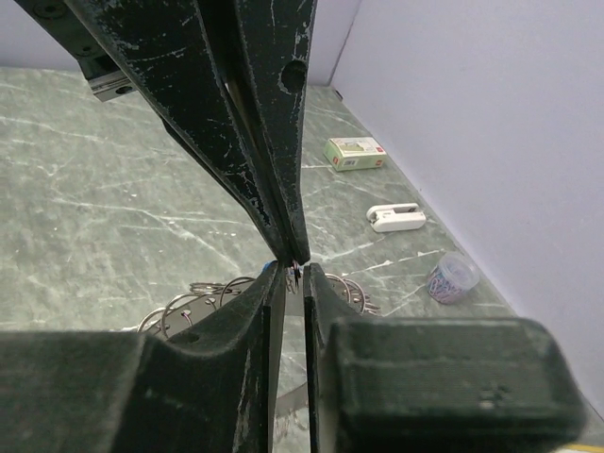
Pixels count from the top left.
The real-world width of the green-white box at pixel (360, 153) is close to 61 millimeters.
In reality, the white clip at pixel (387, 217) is 45 millimeters wide.
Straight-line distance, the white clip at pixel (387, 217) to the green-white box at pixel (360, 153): 152 millimeters.
